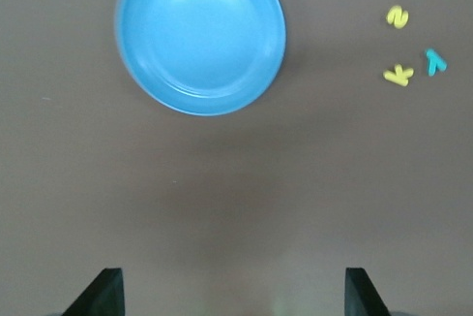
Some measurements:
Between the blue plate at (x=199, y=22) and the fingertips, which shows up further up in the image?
The blue plate at (x=199, y=22)
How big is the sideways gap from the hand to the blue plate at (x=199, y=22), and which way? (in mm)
Left: 62 millimetres
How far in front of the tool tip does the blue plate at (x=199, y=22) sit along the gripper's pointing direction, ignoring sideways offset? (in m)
Approximately 0.302 metres
